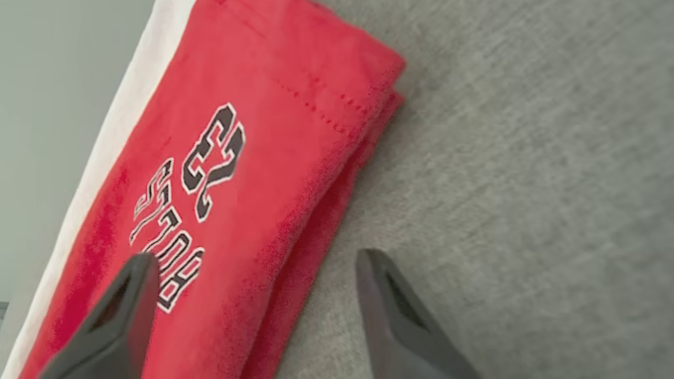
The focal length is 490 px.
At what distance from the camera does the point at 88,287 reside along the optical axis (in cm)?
19.8

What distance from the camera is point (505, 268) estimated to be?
0.096m

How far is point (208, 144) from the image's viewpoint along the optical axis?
0.525 ft

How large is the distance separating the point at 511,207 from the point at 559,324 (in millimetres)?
22

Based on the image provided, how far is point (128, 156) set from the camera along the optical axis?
8.00 inches

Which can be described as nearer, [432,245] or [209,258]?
[432,245]

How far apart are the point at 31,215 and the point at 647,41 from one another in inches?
38.81

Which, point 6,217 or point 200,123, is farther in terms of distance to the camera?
point 6,217

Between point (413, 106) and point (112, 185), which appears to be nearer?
point (413, 106)

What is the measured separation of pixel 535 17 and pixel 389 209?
0.047 m

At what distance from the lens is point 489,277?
97mm

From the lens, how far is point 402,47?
5.01 inches

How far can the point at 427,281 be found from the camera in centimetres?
10.6

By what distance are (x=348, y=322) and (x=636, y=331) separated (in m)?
0.055

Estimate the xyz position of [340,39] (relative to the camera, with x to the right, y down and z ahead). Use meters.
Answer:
(0.001, -0.037, 0.125)

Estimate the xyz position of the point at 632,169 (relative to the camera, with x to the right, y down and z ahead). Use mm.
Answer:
(46, -3, 87)

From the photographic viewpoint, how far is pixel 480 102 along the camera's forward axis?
10.9 cm

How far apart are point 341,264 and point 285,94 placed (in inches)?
1.95

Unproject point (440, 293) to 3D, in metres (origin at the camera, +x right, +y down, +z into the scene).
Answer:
(0.020, 0.021, 0.103)

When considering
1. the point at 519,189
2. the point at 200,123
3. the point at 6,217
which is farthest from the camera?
the point at 6,217

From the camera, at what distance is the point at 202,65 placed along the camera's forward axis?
18.3 cm

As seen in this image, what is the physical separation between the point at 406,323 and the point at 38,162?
2.723ft

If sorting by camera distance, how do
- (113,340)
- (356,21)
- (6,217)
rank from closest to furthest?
(113,340) → (356,21) → (6,217)
